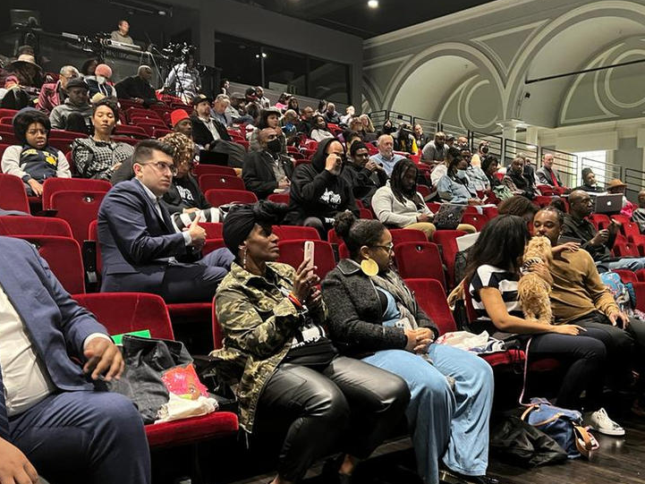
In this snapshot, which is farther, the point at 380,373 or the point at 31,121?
the point at 31,121

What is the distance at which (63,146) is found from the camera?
4.51 metres

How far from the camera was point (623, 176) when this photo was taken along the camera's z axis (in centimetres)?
1200

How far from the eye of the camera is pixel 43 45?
9.97 metres

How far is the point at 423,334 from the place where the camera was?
220cm

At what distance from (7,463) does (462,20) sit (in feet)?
43.8

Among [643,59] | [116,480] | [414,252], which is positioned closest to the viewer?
[116,480]

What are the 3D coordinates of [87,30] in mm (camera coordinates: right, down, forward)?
(-4459, -4012, 12658)

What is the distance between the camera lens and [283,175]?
16.1 feet

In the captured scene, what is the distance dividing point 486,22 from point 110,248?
11.9 metres

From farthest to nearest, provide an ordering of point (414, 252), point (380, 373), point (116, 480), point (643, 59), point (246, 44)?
point (246, 44) > point (643, 59) > point (414, 252) > point (380, 373) > point (116, 480)

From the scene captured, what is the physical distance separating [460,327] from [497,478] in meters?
0.83

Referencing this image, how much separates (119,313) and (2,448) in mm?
807

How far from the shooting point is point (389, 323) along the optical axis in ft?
7.44

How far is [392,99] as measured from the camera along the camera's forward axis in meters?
14.6

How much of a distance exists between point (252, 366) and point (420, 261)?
5.33 feet

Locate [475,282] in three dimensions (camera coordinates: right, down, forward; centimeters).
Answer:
(65, 17, 265)

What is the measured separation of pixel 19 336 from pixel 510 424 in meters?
1.76

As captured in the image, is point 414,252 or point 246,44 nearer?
point 414,252

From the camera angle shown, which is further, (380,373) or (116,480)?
(380,373)

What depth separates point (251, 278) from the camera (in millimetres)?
1968

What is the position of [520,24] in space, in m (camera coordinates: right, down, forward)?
(3.77, -4.14, 12.02)

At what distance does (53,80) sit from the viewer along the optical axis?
7.34 m
